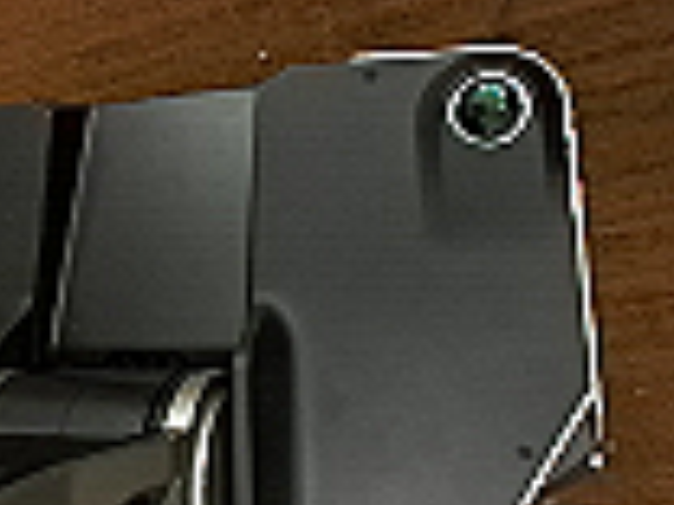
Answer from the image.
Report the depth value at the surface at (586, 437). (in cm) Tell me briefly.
Close to 38.0cm.

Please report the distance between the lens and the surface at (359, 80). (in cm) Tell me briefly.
Somewhere near 44.0cm.

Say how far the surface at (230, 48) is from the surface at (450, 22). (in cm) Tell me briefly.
25.2cm

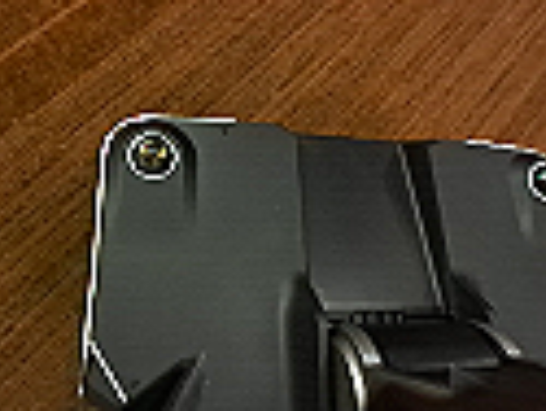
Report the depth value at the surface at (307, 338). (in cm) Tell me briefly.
Close to 41.9cm.

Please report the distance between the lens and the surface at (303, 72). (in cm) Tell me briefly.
Somewhere near 82.5cm.

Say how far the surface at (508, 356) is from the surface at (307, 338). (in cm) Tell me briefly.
18.5cm

